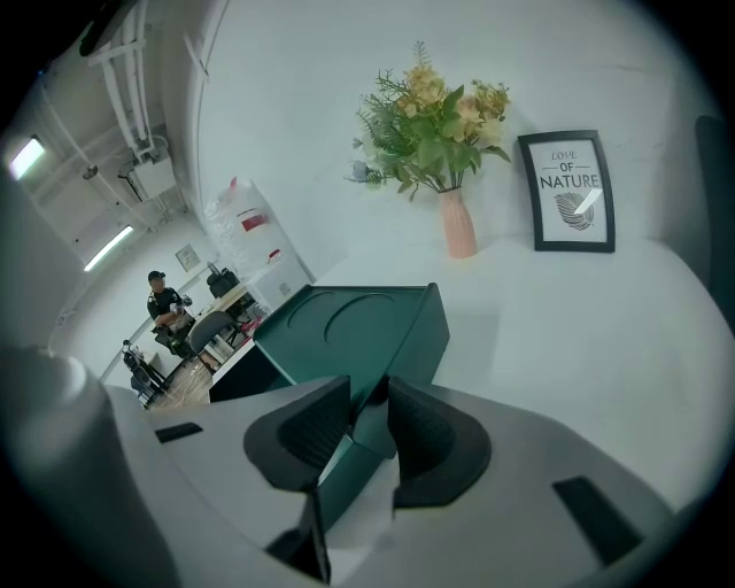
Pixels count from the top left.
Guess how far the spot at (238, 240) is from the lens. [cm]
About 74.5 centimetres.
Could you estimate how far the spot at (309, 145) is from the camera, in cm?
Close to 43.5 centimetres.
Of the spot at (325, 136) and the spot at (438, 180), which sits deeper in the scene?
The spot at (325, 136).
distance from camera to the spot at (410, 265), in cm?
It's about 38.2 centimetres away.
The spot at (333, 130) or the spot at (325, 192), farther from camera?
The spot at (325, 192) is further away.
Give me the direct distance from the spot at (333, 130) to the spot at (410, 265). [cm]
Somewhere around 42.0 centimetres.
